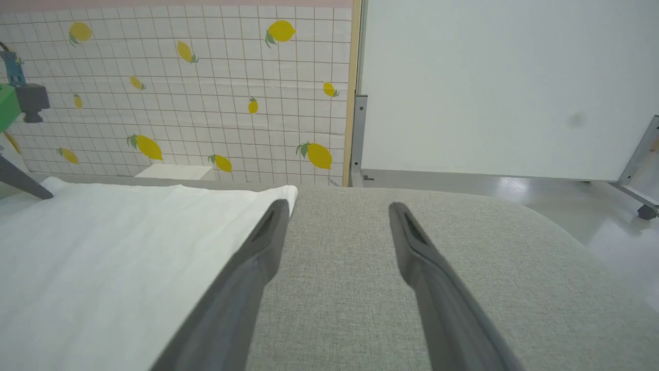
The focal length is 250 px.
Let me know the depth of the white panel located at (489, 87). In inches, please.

I'd estimate 35.7 in.

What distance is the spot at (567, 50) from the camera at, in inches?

About 32.7 in from the camera.

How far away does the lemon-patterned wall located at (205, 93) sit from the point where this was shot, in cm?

Looks like 77.5 cm.

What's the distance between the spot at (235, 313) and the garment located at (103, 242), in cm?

I'd say 24.9 cm.

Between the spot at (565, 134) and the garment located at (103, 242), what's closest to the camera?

It looks like the garment located at (103, 242) is nearer.

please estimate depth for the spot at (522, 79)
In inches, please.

34.9 in or so.

